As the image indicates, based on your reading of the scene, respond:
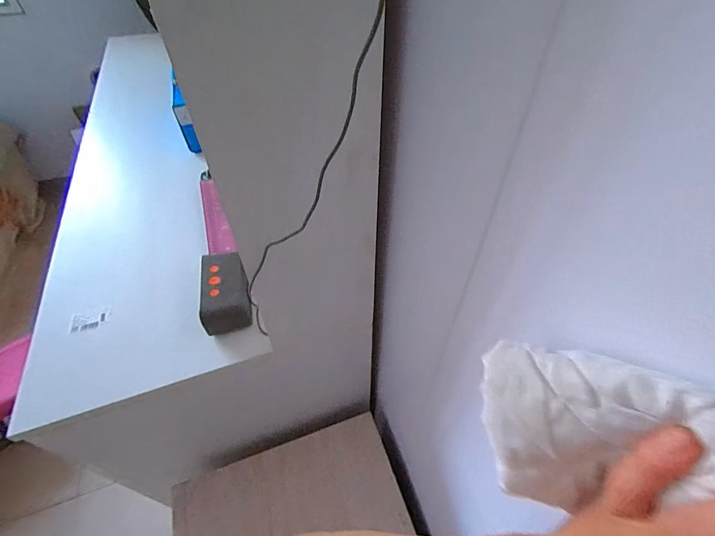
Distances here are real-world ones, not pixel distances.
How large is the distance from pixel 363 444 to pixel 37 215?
6.925ft

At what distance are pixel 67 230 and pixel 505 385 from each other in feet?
2.963

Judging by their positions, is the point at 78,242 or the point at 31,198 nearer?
the point at 78,242

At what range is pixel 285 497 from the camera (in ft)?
2.345

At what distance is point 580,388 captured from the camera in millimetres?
171

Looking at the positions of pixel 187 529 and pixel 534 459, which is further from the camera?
pixel 187 529

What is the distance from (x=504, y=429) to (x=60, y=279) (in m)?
0.771

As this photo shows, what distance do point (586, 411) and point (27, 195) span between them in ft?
8.164

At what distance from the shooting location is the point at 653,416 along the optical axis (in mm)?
149

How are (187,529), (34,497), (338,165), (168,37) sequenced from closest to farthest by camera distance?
(168,37) < (338,165) < (187,529) < (34,497)

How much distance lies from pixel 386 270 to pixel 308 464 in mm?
464

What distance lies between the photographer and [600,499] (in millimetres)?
176

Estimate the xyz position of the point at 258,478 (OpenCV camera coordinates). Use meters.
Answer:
(-0.186, 0.400, 0.729)

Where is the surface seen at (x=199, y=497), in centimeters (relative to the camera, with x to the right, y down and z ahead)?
(-29.3, 42.8, 72.2)

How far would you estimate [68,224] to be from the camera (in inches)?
31.19

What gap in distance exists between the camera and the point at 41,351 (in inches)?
23.16

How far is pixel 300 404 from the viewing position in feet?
2.573

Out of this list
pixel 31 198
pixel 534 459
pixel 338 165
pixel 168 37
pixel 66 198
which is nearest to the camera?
pixel 534 459

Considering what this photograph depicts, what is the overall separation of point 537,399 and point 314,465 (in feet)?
2.224

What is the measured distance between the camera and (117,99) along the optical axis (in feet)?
3.722

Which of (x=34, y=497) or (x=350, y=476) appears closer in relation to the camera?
(x=350, y=476)

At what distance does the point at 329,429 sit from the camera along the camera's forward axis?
2.640ft

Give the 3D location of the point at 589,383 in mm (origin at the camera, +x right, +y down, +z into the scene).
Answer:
(106, 53, 168)
